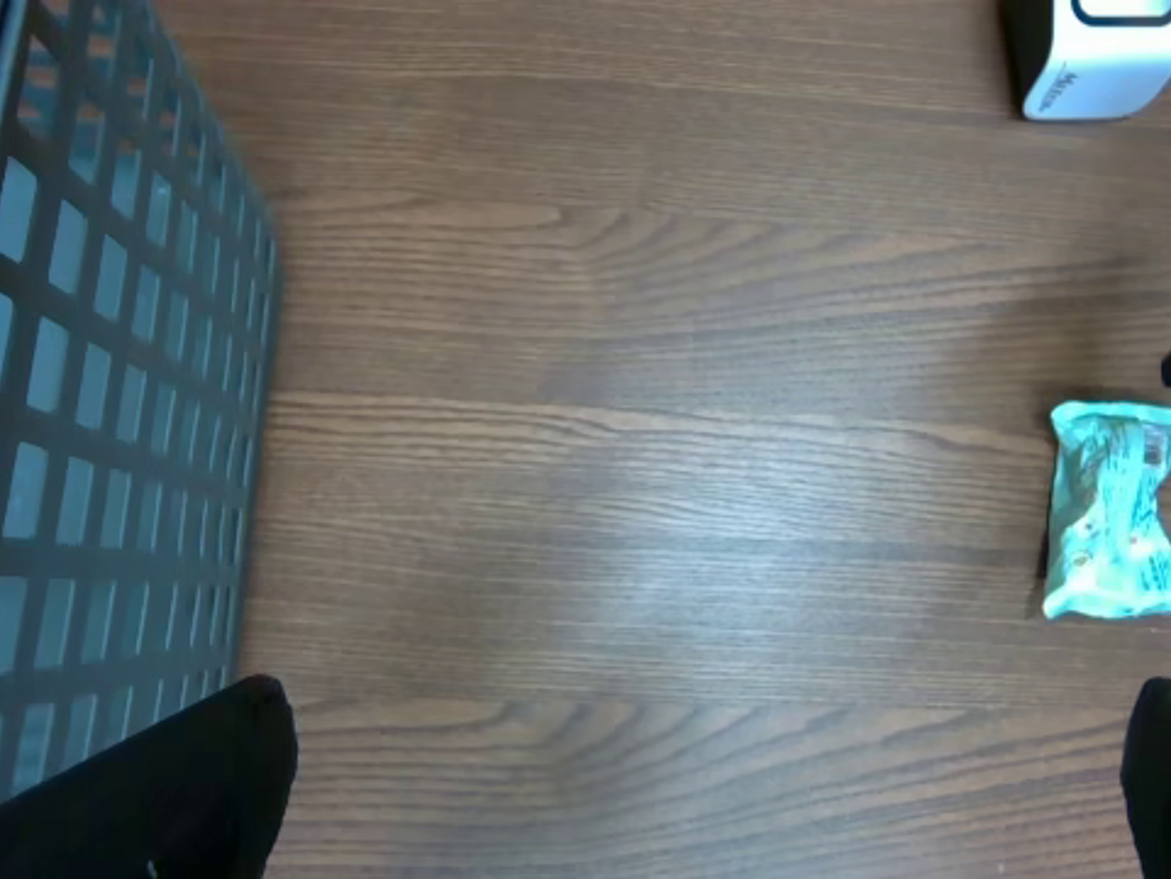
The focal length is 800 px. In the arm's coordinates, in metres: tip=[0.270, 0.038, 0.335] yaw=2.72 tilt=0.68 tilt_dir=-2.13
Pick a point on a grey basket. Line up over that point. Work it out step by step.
Grey basket: at (93, 242)
Spot straight below the gripper: (621, 641)
Gap right in the picture ≈ -0.174 m
Gap up in the picture ≈ 0.124 m
Picture right, in the arm's axes = (cos(yaw), sin(yaw)) = (cos(2.72), sin(2.72)) = (-0.912, 0.409)
Picture up, in the arm's axes = (-sin(yaw), cos(yaw)) = (-0.409, -0.912)
Move = gap right * picture right + gap up * picture up = -0.174 * (-0.912, 0.409) + 0.124 * (-0.409, -0.912) = (0.108, -0.184) m
Target = tip + move = (0.270, 0.038) + (0.108, -0.184) = (0.378, -0.146) m
Distance to move = sqrt(0.108^2 + (-0.184)^2) = 0.213 m
Lined up before moving (within 0.02 m)? 0.213 >= 0.02, so no
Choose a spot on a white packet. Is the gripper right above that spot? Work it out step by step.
White packet: at (1113, 575)
Spot straight below the gripper: (621, 641)
Gap right in the picture ≈ 0.271 m
Gap up in the picture ≈ 0.039 m
Picture right, in the arm's axes = (cos(yaw), sin(yaw)) = (cos(2.72), sin(2.72)) = (-0.912, 0.409)
Picture up, in the arm's axes = (-sin(yaw), cos(yaw)) = (-0.409, -0.912)
Move = gap right * picture right + gap up * picture up = 0.271 * (-0.912, 0.409) + 0.039 * (-0.409, -0.912) = (-0.263, 0.075) m
Target = tip + move = (0.270, 0.038) + (-0.263, 0.075) = (0.007, 0.113) m
Distance to move = sqrt((-0.263)^2 + 0.075^2) = 0.273 m
Lined up (within 0.02 m)? 0.273 >= 0.02, so no
